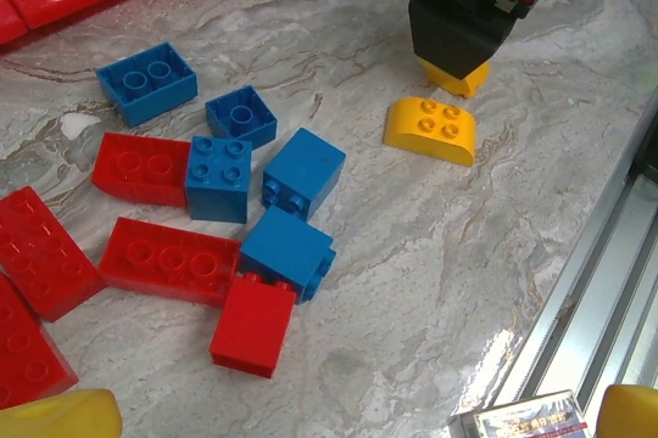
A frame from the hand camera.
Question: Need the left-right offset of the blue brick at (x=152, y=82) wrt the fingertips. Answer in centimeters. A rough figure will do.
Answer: left: 12

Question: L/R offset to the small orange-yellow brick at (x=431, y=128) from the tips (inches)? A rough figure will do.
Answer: right: 2

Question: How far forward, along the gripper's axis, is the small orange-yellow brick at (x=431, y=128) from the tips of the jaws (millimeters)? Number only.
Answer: 242

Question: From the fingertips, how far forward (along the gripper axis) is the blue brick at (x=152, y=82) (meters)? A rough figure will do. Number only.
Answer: 0.23

